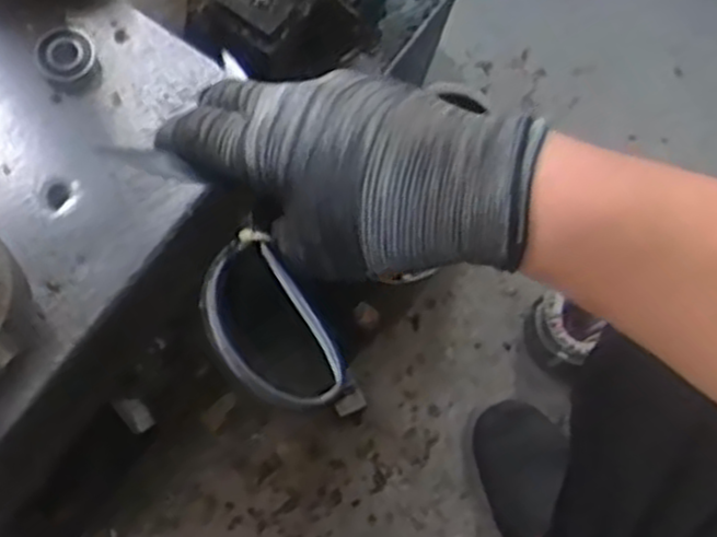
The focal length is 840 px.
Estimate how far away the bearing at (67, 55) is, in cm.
48.1
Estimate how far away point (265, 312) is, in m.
0.337
